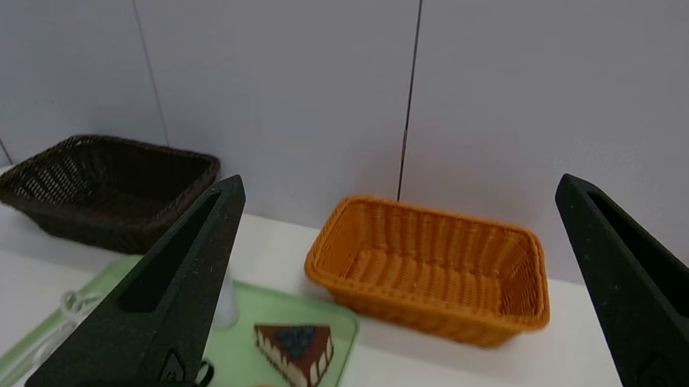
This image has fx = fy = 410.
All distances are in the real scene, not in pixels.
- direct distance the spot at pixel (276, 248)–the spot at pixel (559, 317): 42.8 cm.
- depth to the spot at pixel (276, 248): 65.5 cm.
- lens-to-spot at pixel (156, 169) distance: 71.7 cm.
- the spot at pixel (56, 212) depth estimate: 55.9 cm.
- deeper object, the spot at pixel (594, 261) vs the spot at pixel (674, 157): The spot at pixel (674, 157).
